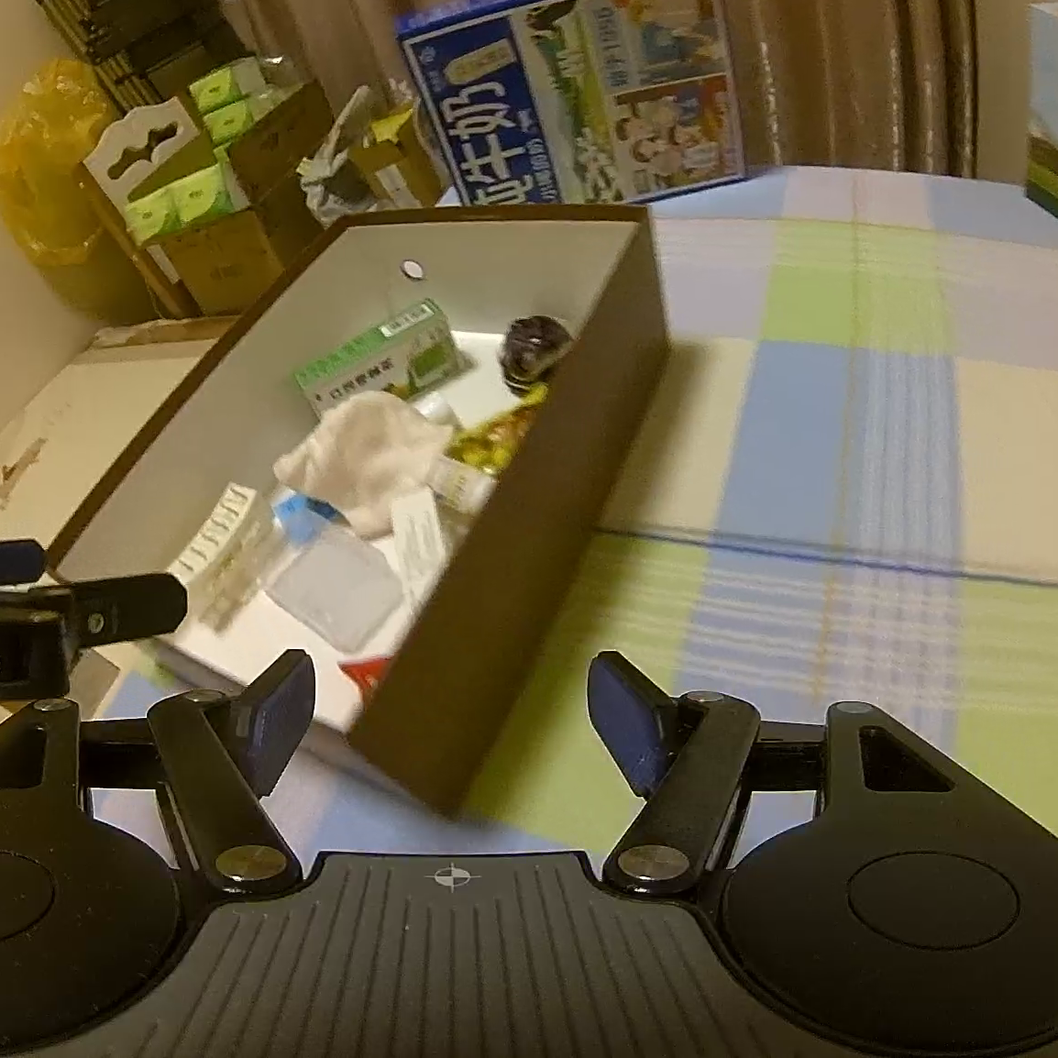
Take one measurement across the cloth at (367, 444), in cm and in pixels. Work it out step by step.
Physical size: about 7.7 cm
Endpoints: (328, 503), (399, 399)
Size in pixels = sqrt((399 - 328)^2 + (503 - 399)^2) = 126 px
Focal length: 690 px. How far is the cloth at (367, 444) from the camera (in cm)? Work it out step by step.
Distance = focal length * physical size / size in pixels = 690 * 7.7 / 126 = 42.2 cm
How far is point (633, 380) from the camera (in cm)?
38.4
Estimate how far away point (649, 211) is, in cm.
36.5
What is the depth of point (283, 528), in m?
0.449
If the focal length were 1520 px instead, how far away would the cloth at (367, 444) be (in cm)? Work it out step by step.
Distance = focal length * physical size / size in pixels = 1520 * 7.7 / 126 = 92.9 cm
